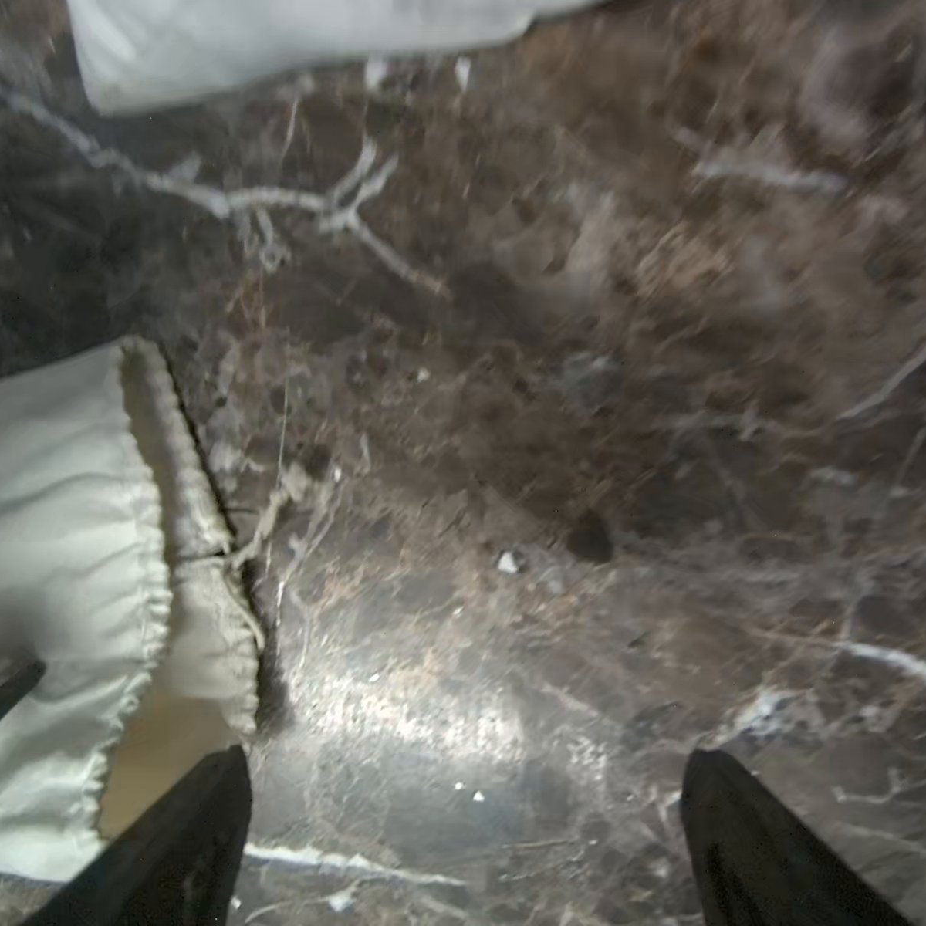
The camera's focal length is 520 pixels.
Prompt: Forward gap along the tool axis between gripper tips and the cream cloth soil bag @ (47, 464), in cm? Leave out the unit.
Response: 10.3

